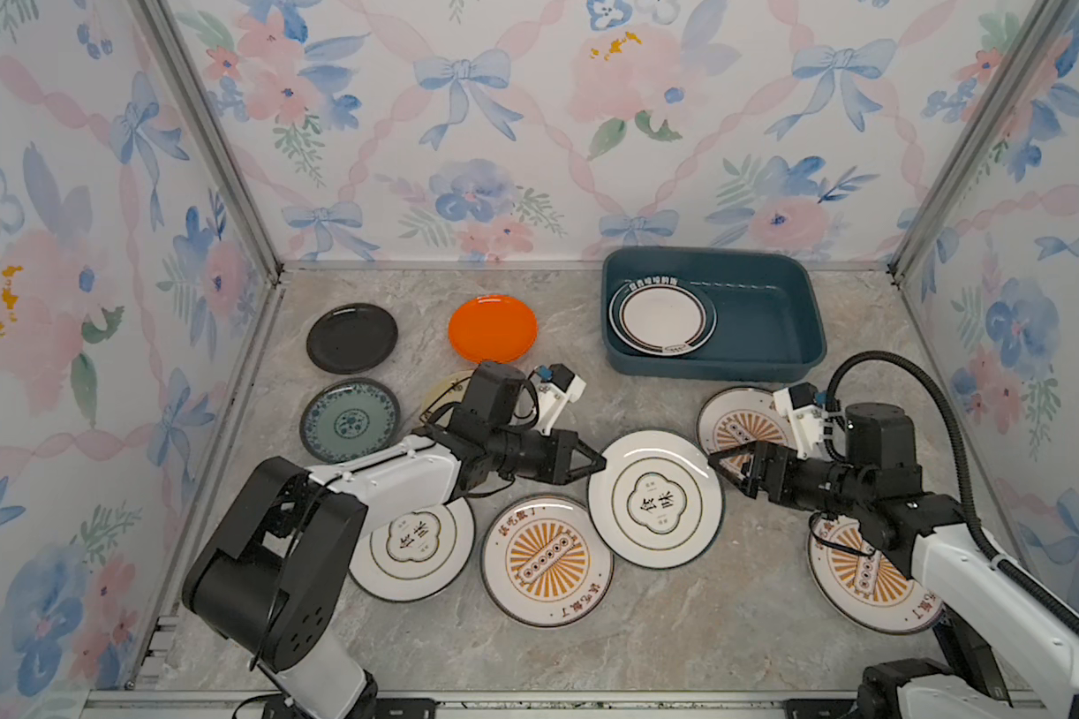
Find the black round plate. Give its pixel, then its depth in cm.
(348, 337), 112.2 cm
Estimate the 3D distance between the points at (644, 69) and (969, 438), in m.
0.783
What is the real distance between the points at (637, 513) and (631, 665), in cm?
18.0
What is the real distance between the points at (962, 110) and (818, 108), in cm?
22.4
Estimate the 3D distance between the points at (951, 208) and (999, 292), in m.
0.185
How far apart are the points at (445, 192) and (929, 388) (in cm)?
80.8
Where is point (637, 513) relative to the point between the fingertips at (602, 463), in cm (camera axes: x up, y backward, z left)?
-6.2, 1.6, -4.3
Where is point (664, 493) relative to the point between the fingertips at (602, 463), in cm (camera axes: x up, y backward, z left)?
-3.8, 0.4, -8.0
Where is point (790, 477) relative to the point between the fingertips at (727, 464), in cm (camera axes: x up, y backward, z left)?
0.3, 9.2, -4.8
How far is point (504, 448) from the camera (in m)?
0.767
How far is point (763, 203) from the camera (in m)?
1.170
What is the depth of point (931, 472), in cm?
97.0
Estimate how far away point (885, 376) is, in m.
1.081
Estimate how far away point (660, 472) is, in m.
0.872
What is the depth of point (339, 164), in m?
1.101
